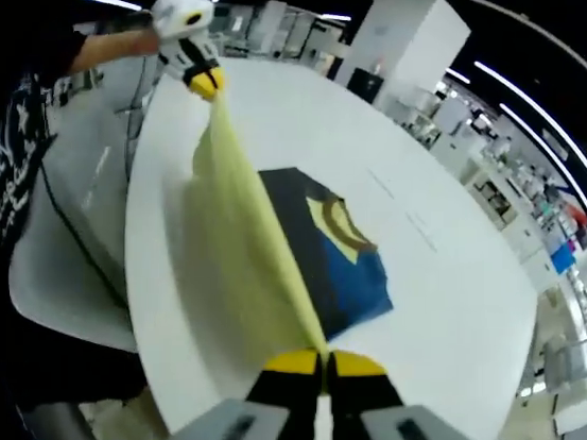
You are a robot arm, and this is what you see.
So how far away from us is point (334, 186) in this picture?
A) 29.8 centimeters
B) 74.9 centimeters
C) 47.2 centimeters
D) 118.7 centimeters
C) 47.2 centimeters
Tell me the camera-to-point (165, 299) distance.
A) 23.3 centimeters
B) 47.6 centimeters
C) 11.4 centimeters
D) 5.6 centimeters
A) 23.3 centimeters
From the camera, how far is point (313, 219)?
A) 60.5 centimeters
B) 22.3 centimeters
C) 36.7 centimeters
C) 36.7 centimeters
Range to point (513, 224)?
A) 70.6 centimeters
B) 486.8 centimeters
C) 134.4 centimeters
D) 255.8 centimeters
C) 134.4 centimeters
